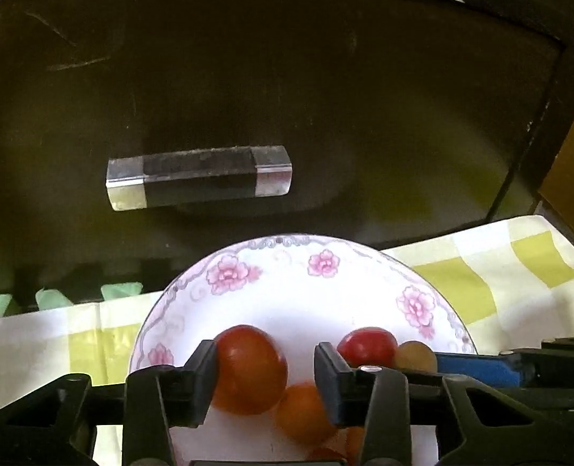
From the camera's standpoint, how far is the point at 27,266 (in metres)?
0.211

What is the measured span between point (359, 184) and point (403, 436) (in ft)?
0.618

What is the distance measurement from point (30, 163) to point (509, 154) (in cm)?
30.7

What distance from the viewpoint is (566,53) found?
20.1cm

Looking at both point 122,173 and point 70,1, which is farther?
point 122,173

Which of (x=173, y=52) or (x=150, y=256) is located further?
(x=150, y=256)

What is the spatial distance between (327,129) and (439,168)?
9.1cm

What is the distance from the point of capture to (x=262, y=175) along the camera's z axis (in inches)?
7.67

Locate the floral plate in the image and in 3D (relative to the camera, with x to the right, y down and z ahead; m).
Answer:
(248,272), at (-0.023, 0.023, 0.235)

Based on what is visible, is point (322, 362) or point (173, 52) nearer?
point (322, 362)

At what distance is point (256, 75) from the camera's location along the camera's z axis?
0.176m

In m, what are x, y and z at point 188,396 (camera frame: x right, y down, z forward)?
(-0.027, 0.044, 0.100)

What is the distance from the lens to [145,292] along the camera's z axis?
0.833 ft

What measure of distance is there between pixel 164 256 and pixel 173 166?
74 millimetres

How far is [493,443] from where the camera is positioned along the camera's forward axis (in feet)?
0.200

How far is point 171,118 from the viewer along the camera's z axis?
17.9cm

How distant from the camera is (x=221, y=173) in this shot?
0.188 meters

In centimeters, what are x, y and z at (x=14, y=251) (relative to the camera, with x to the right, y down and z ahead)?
(-16.5, 0.9, 20.0)
